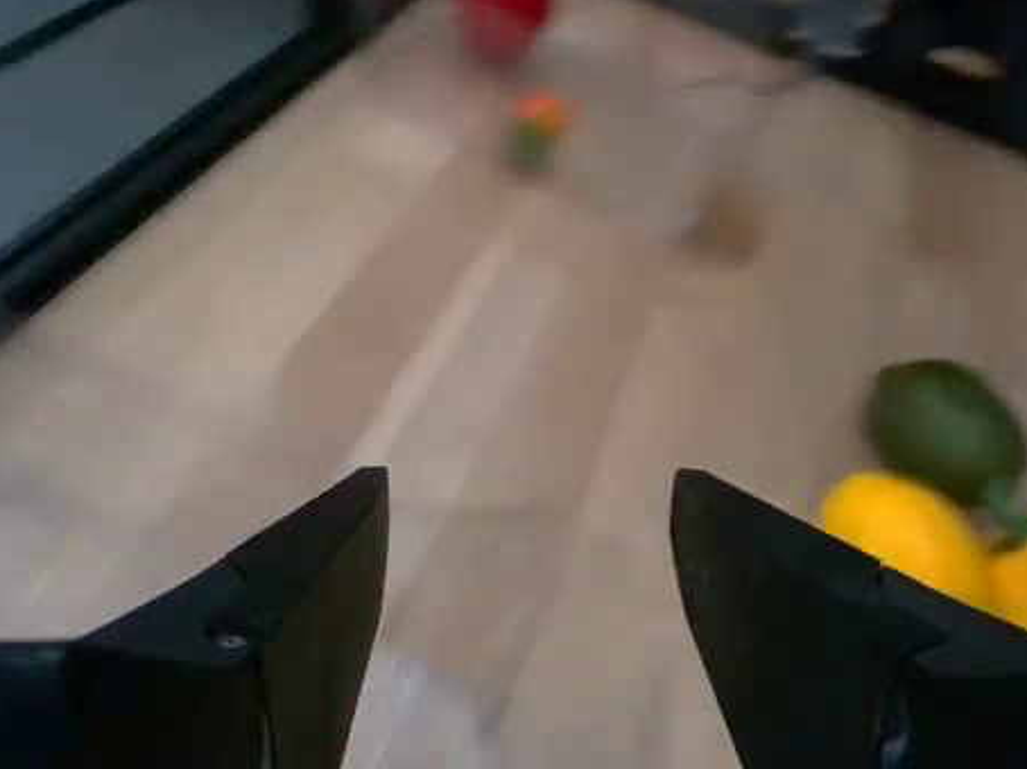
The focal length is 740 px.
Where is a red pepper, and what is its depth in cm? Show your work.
Position in the image: (505, 1)
Endpoints: (460, 7), (550, 7)
Size in the image = 550 − 460 = 90 px
Actual size ≈ 6.0 cm
Distance from the camera = focal length × actual size / size in the image = 740 × 6.0 / 90 = 49.3 cm
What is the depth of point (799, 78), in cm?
59.9
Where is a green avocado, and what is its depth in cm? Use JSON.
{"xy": [944, 430], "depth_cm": 32.3}
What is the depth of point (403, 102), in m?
0.463
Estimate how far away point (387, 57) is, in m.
0.493
